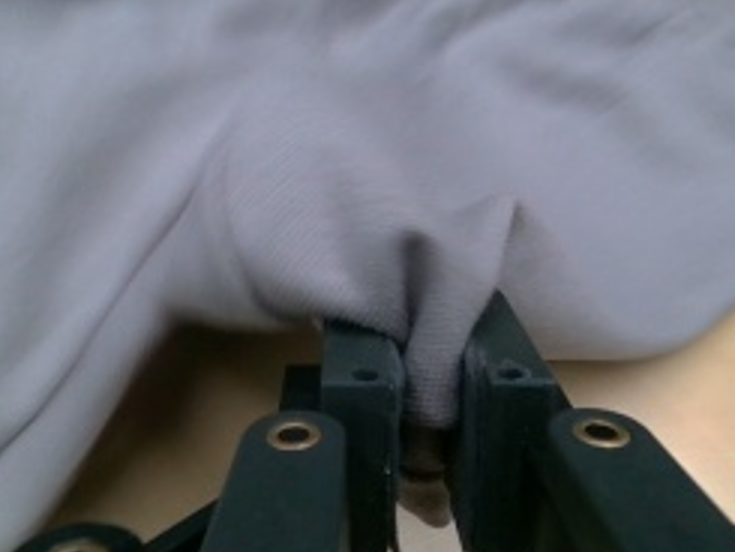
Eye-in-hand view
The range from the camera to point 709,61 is 26.5 centimeters.
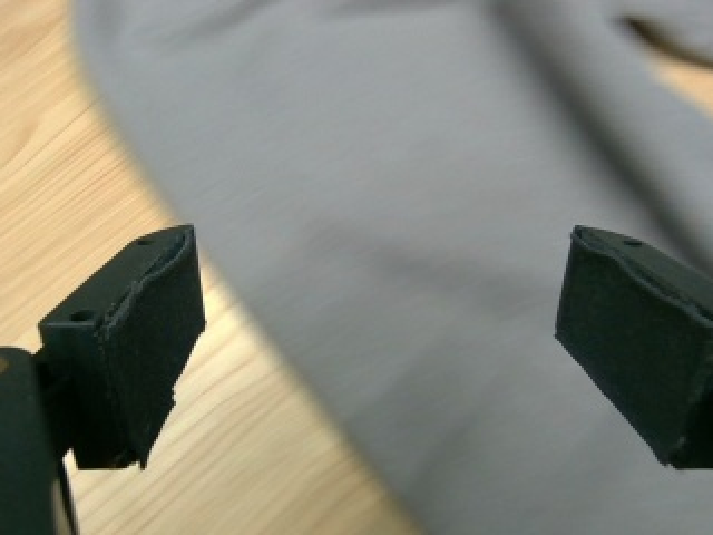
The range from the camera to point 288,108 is 20.6 centimeters.
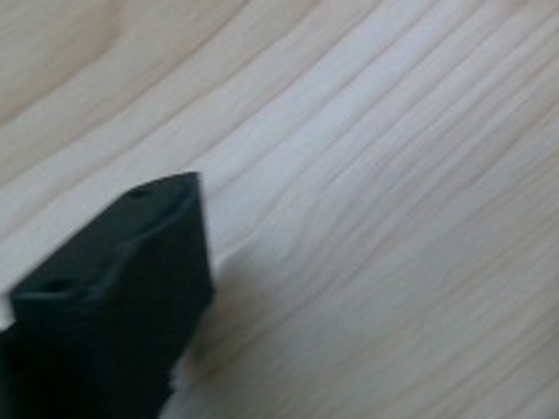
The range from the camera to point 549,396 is 8.8 centimeters.
